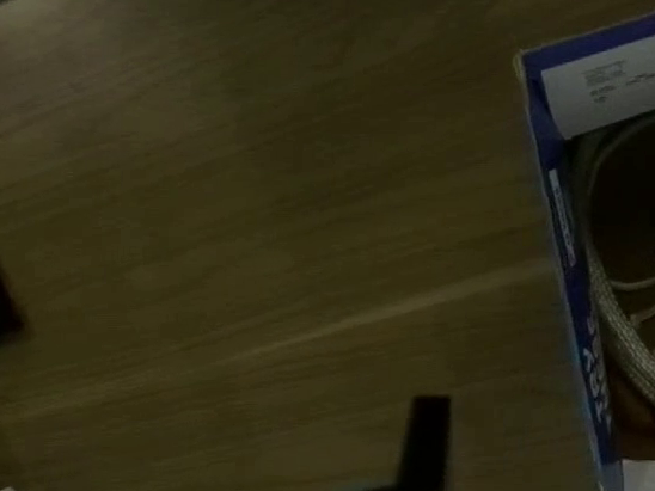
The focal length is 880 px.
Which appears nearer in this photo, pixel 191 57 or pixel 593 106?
pixel 593 106

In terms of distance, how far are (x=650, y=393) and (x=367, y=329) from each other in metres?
0.211

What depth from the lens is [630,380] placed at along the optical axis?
1.922 feet

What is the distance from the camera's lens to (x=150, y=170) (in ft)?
2.243

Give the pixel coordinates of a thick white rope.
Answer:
(646, 372)

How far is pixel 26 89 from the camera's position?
703mm

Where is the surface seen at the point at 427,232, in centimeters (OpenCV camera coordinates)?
(7.2, -1.0, 62.9)

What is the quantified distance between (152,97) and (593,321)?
1.271 feet

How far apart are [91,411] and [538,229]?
38.1 cm

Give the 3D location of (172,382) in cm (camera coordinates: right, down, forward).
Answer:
(-11.7, 10.7, 70.4)

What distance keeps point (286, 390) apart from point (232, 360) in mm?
47

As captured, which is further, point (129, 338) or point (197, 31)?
point (129, 338)

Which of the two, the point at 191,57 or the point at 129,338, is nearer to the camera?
the point at 191,57

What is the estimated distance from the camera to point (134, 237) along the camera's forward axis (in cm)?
69.5

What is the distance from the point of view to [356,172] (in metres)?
0.638

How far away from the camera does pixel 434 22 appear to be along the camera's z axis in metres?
0.609

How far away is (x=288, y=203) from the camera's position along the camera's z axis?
65.6cm

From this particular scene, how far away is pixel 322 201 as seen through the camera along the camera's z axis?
0.648 meters
